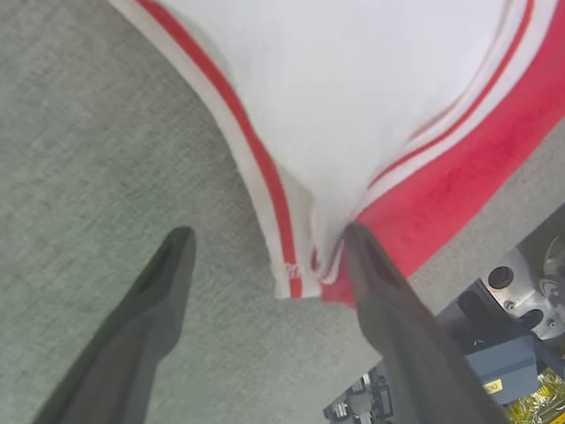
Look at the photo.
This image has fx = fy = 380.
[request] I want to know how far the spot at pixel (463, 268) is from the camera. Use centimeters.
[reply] 16.0 centimeters.
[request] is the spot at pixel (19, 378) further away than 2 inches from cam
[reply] Yes.
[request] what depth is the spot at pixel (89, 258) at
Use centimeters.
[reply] 11.3 centimeters.
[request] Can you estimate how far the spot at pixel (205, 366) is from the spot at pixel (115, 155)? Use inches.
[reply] 3.2 inches.
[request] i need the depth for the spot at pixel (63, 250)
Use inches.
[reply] 4.4 inches.
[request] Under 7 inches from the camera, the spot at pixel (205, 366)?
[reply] Yes.
